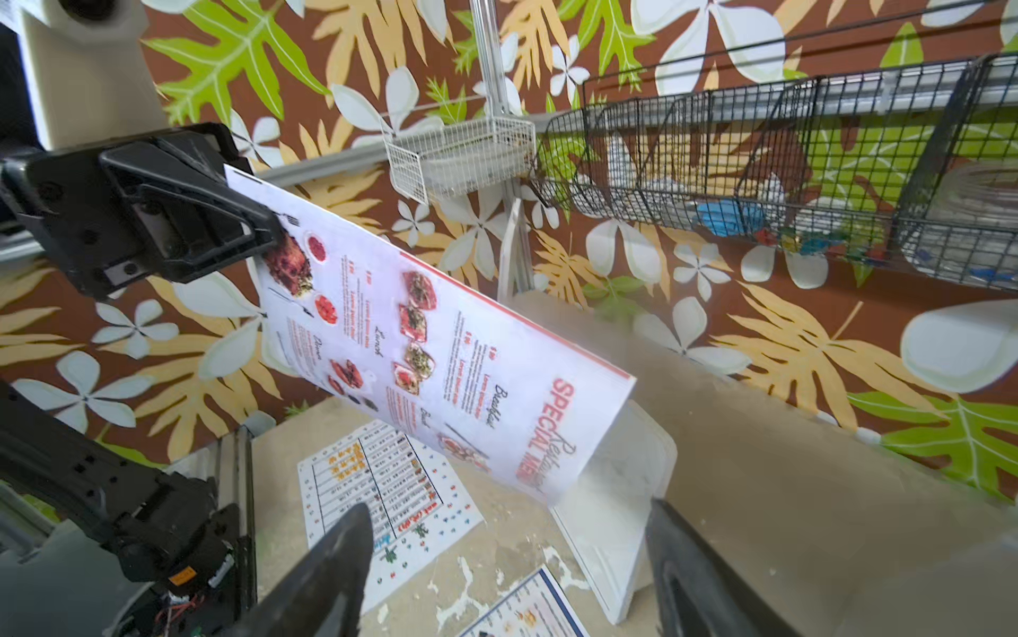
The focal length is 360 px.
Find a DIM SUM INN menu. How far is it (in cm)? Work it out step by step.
Location: (379, 328)
Endpoints: (256, 260), (595, 447)
Apparent span = √((595 - 256)² + (447 - 260)²) = 387 px
Real span ≈ 20.2 cm
Depth = focal length × real span / apparent span = 360 × 20.2 / 387 = 18.8 cm
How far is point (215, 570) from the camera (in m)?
0.460
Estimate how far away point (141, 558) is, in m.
0.391
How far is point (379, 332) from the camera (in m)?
0.188
